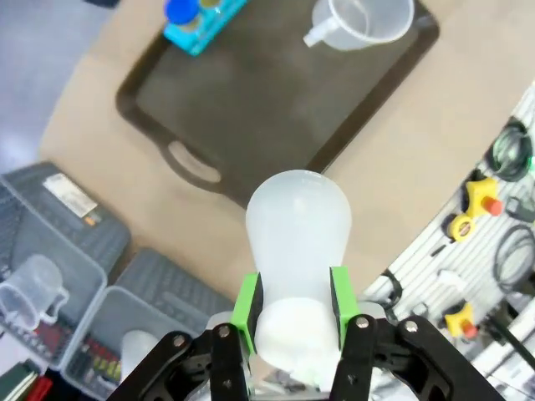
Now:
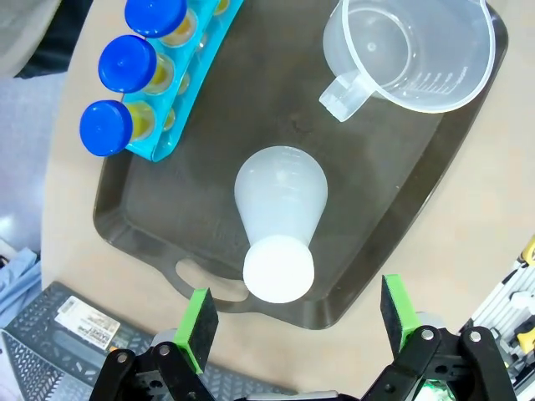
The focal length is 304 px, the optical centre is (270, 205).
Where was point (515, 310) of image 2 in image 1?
[443, 289]
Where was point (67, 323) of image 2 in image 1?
[52, 190]
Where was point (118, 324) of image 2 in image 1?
[95, 204]
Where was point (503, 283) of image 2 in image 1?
[432, 256]
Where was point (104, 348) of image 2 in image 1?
[80, 216]
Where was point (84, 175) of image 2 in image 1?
[114, 65]
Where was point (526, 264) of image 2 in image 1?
[453, 240]
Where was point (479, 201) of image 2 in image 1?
[407, 145]
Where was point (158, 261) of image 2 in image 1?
[156, 137]
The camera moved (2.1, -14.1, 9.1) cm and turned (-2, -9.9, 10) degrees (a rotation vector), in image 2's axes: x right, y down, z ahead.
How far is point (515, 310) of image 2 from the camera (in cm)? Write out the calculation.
Match in image 1: (443, 289)
Lens distortion: too large to triangulate
Depth ≈ 52.3 cm
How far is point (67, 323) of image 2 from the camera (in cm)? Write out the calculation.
Match in image 1: (52, 190)
Lens distortion: too large to triangulate
Depth ≈ 31.2 cm
